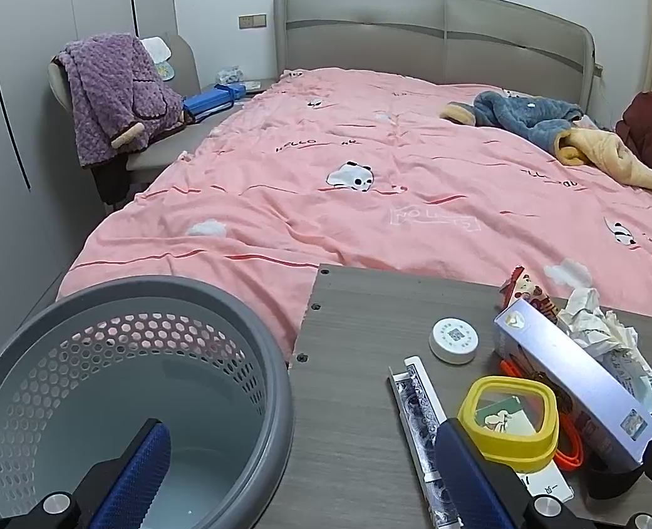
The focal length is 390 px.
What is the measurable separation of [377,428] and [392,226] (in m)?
0.393

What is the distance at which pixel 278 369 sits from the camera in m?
0.245

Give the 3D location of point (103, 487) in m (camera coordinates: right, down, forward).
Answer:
(-0.052, 0.050, 0.067)

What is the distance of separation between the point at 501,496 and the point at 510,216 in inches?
23.74

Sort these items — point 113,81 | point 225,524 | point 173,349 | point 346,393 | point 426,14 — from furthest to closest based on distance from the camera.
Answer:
point 426,14
point 113,81
point 173,349
point 346,393
point 225,524

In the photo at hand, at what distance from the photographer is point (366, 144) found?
0.867 meters

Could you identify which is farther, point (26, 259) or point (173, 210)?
point (26, 259)

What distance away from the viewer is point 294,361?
279mm

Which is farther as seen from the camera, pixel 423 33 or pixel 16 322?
pixel 423 33

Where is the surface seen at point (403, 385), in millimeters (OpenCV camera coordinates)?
(52, 80, 245)

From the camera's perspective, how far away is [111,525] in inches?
2.34

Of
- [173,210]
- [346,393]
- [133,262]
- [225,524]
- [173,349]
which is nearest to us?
[225,524]

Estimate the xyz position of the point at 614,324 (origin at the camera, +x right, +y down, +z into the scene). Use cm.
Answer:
(23.0, 3.5, 24.2)

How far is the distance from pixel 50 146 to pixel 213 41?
1401 millimetres

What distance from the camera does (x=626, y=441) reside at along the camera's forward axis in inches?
6.46

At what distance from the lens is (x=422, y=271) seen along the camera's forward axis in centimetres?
50.3

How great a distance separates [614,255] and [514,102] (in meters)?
0.852

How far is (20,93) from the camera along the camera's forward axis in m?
0.959

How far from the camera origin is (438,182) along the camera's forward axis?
2.300 ft

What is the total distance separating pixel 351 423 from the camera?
0.237 metres

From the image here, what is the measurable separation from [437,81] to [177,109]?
1.398m

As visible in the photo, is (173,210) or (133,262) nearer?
(133,262)

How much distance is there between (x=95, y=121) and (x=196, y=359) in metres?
1.073
